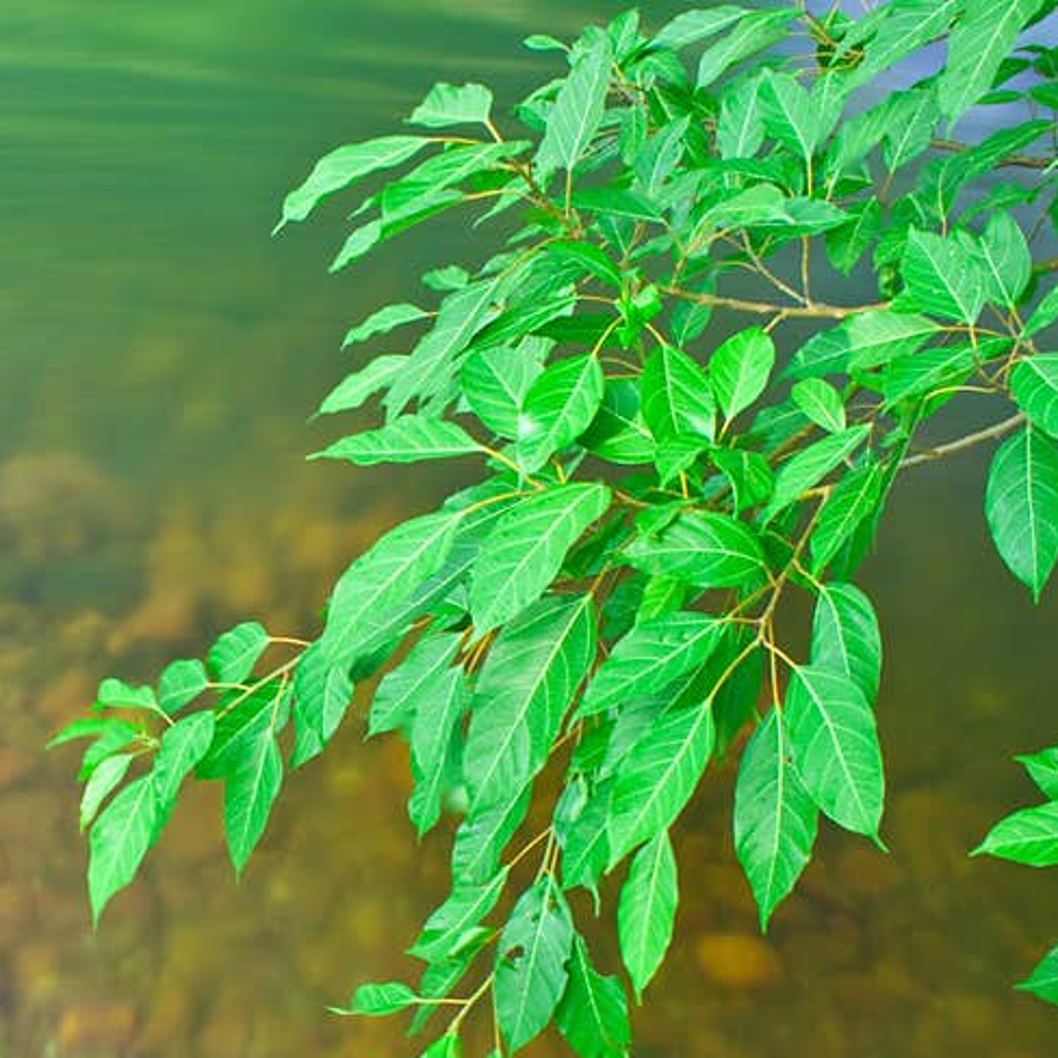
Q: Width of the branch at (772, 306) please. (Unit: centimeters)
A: 0.7 cm
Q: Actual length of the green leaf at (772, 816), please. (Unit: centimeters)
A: 9.2 cm
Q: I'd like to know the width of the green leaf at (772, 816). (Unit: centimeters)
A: 3.5 cm
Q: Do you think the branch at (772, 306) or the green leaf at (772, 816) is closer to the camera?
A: the green leaf
